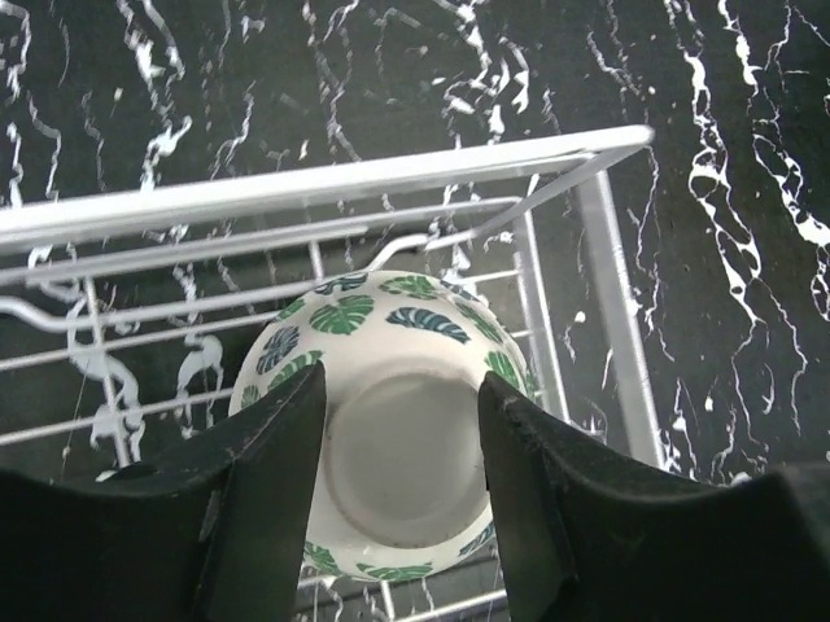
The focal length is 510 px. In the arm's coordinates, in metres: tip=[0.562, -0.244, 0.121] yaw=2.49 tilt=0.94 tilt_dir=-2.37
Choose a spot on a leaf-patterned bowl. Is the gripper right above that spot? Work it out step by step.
Leaf-patterned bowl: at (407, 344)
Where the gripper would land: (399, 378)
Offset right in the image ≈ 0.001 m
Offset up in the image ≈ 0.011 m
Image right, in the arm's axes = (cos(yaw), sin(yaw)) = (cos(2.49), sin(2.49)) = (-0.795, 0.606)
Image up, in the arm's axes = (-sin(yaw), cos(yaw)) = (-0.606, -0.795)
Move = offset right × image right + offset up × image up = 0.001 × (-0.795, 0.606) + 0.011 × (-0.606, -0.795) = (-0.007, -0.008) m
New position = tip + move = (0.562, -0.244) + (-0.007, -0.008) = (0.555, -0.252) m
Distance to move = √((-0.007)² + (-0.008)²) = 0.011 m
Lined up (within 0.02 m)? 0.011 < 0.02, so yes
